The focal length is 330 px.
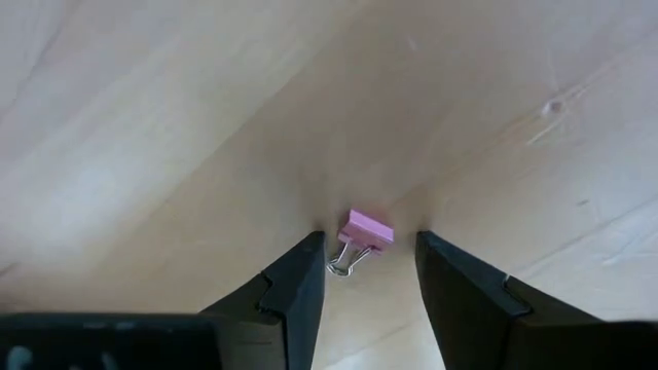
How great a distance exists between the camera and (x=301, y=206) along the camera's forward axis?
107 mm

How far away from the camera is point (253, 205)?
10.8cm

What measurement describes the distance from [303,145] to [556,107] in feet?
0.221

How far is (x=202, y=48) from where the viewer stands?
8.5 centimetres

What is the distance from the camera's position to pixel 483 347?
65 millimetres

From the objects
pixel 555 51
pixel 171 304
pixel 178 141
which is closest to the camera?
pixel 555 51

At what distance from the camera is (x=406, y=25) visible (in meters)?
0.078

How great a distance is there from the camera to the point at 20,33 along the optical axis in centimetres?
8.7

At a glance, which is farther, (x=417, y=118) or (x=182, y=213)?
(x=182, y=213)

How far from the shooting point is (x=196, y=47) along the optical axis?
0.279ft

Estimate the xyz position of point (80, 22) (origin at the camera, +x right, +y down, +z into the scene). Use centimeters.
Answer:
(-6.4, -4.3, 8.4)

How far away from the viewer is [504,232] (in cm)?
10.5

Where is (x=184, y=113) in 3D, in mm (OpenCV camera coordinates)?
(-42, -21, 94)

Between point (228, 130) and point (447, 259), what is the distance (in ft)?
0.226

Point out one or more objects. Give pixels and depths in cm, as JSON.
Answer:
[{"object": "small pink binder clip", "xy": [366, 231], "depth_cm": 10.4}]

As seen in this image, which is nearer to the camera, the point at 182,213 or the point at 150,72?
the point at 150,72

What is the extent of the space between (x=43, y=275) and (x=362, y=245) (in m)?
0.132

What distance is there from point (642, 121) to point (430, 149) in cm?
5.3
